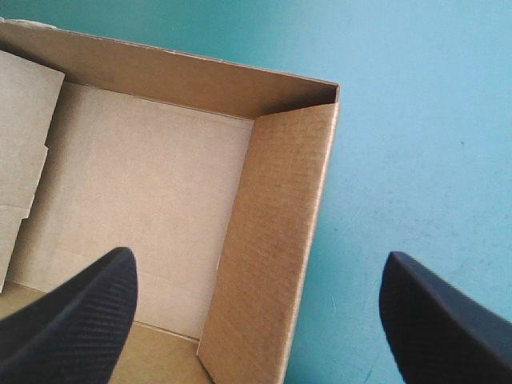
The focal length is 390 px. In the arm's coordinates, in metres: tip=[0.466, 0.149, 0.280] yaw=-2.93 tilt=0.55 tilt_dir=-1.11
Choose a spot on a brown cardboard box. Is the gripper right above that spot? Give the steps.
Brown cardboard box: at (187, 160)
Where the gripper would land: (282, 262)
Error right in the picture ≈ -0.088 m
Error up in the picture ≈ 0.077 m
Picture right, in the arm's axes = (cos(yaw), sin(yaw)) = (cos(-2.93), sin(-2.93)) = (-0.978, -0.210)
Picture up, in the arm's axes = (-sin(yaw), cos(yaw)) = (0.210, -0.978)
Move = error right × picture right + error up × picture up = -0.088 × (-0.978, -0.210) + 0.077 × (0.210, -0.978) = (0.102, -0.057) m
New position = tip + move = (0.466, 0.149) + (0.102, -0.057) = (0.568, 0.092) m
Distance to move = √(0.102² + (-0.057)²) = 0.117 m
Lined up (within 0.02 m)? 0.117 ≥ 0.02, so no
